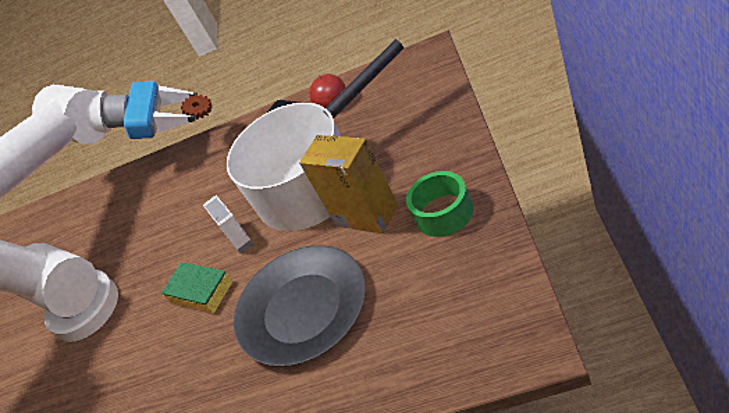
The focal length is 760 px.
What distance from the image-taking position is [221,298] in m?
1.239

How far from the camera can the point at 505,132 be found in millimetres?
2233

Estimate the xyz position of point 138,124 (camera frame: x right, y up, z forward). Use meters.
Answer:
(-0.432, 0.157, 1.418)

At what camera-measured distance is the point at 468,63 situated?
2506 mm

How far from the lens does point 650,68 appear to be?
38.71 inches

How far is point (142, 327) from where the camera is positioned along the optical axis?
126.6 cm

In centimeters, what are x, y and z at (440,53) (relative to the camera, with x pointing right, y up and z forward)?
(14.2, 29.1, 147.2)

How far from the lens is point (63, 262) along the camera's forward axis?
1.225 meters

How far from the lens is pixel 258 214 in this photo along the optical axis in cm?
135.2

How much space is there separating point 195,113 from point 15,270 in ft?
1.512

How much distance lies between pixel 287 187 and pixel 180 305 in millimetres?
282

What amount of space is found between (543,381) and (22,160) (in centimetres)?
91.8

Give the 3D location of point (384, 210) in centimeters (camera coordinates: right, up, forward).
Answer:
(3.1, -0.7, 120.6)

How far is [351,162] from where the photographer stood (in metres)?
1.111

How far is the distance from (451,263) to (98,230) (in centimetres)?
76.6

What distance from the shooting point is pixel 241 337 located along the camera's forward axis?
45.23 inches
